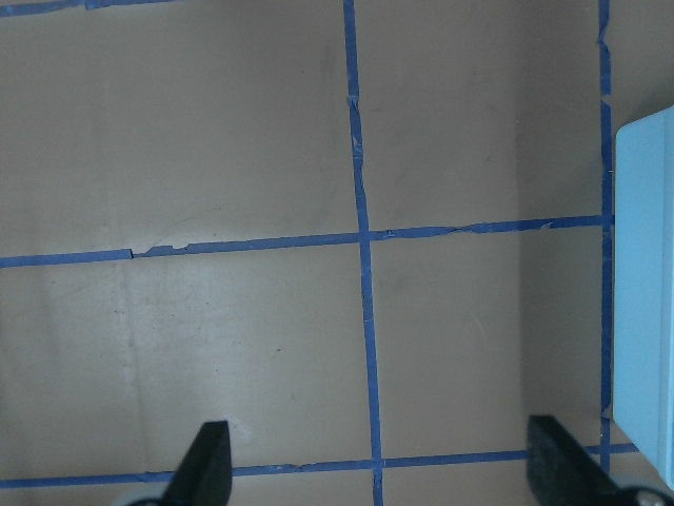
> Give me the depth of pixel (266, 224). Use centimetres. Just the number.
48.3
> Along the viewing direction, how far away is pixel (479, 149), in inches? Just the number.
18.5
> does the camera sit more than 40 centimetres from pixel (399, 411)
Yes
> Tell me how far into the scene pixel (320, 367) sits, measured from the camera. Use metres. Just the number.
0.503
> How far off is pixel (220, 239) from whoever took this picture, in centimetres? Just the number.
48.6
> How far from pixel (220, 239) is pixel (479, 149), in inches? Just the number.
10.5
